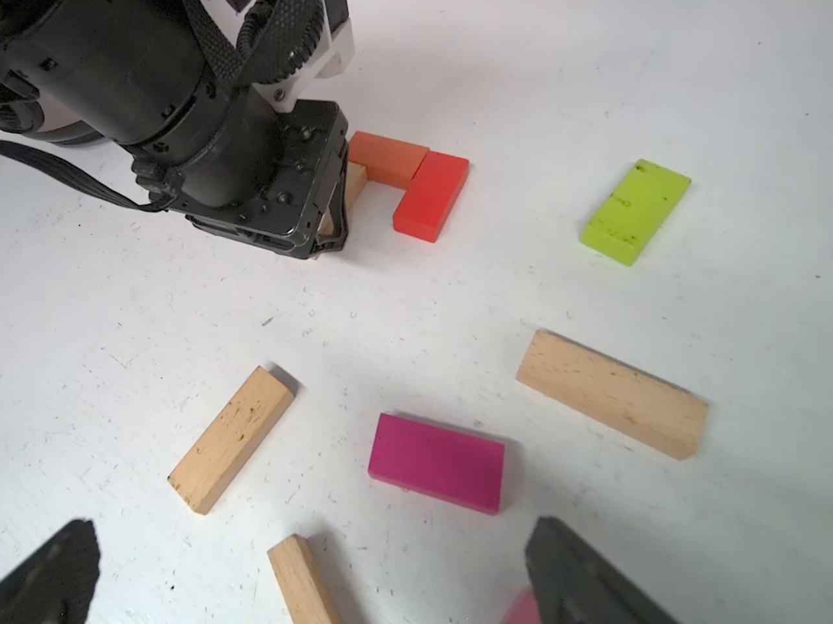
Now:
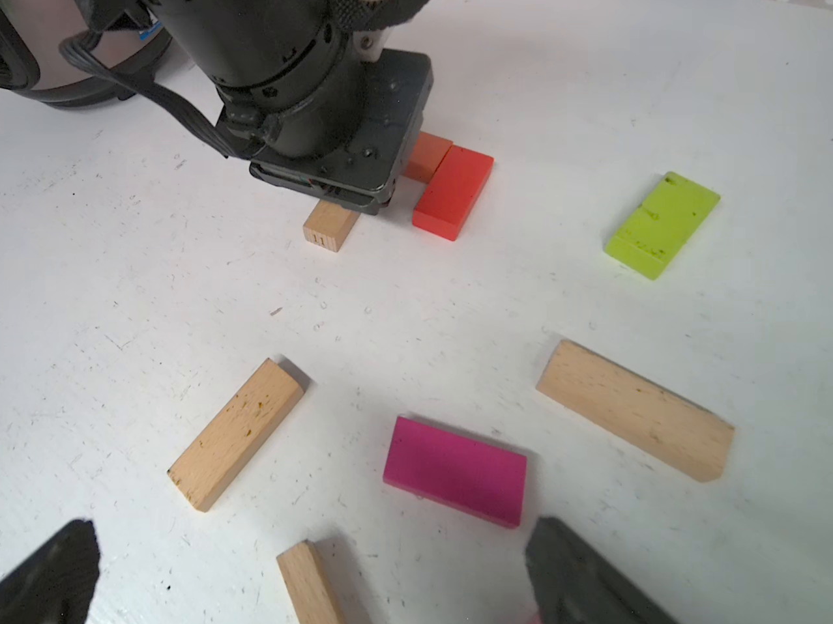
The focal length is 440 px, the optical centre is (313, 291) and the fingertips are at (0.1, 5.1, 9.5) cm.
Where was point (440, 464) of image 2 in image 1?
[422, 457]
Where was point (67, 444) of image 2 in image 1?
[77, 458]
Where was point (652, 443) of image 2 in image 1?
[627, 424]
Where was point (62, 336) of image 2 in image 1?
[72, 358]
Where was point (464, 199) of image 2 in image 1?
[442, 202]
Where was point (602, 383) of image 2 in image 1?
[577, 370]
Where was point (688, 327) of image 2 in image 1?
[664, 309]
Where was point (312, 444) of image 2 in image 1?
[303, 445]
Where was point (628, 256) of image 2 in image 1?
[603, 244]
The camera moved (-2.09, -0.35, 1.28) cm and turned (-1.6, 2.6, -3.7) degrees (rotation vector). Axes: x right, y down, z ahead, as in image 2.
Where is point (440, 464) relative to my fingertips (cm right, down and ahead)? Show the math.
In image 1: (422, 457)
Lens distortion: small
With the camera's turn undone = (422, 457) rotated by (1.6, -2.6, 3.7) degrees = (390, 448)
Shift in x = 390 - 440 = -50 px
Pixels from centre = 390 - 313 = 77 px
Depth = (focal length × move right - pixels from centre × move ahead) / shift = (440 × (-2.09) - 77 × 1.28) / (-50) = (-919.6 - 98.56) / (-50) = -1018.16 / (-50) = 20.4 cm
Right of the camera ≈ 5.9 cm
Down from the camera ≈ 7.5 cm
Offset = (right, down, depth) - fingertips = (5.9, 7.5, 20.4) - (0.1, 5.1, 9.5) = (5.8, 2.4, 10.9) cm
Between the fingers? no
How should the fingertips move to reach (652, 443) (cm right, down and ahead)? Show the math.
In image 1: (627, 424)
Lens distortion: small
With the camera's turn undone = (627, 424) rotated by (1.6, -2.6, 3.7) degrees = (587, 425)
Shift in x = 587 - 652 = -65 px
Pixels from centre = 587 - 313 = 274 px
Depth = (focal length × move right - pixels from centre × move ahead) / shift = (440 × (-2.09) - 274 × 1.28) / (-65) = (-919.6 - 350.72) / (-65) = -1270.32 / (-65) = 19.5 cm
Right of the camera ≈ 15.1 cm
Down from the camera ≈ 6.3 cm
Offset = (right, down, depth) - fingertips = (15.1, 6.3, 19.5) - (0.1, 5.1, 9.5) = (15.0, 1.2, 10.0) cm
Between the fingers? no
